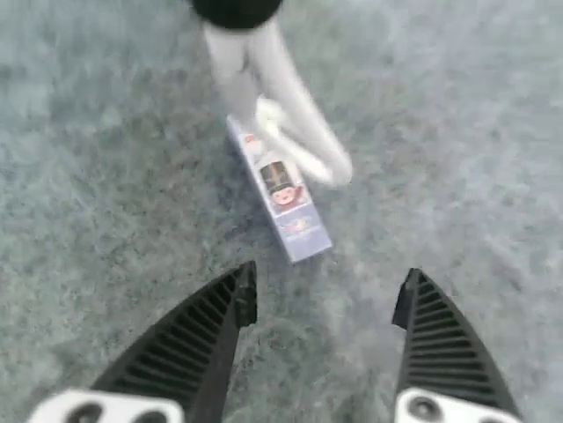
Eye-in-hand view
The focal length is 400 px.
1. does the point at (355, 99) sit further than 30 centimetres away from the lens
No
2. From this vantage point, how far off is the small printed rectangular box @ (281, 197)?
15.1 centimetres
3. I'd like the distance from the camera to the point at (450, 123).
19.3 centimetres
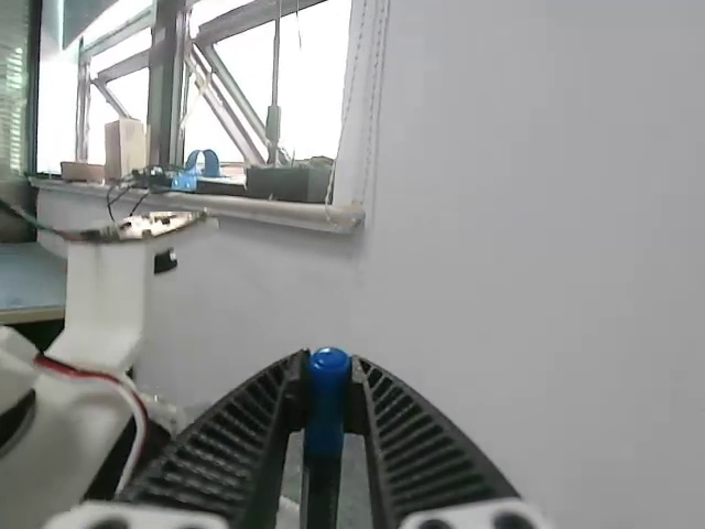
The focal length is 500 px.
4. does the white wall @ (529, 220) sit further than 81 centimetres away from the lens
No
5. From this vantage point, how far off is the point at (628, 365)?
40.2 centimetres
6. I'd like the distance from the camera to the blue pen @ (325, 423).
12.5 centimetres
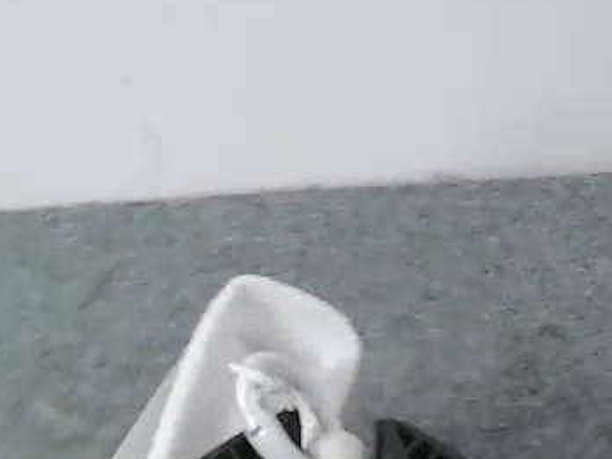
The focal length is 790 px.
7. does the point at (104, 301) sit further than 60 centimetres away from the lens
No
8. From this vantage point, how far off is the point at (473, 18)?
35.2 centimetres
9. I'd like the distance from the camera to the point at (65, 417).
36.1 centimetres
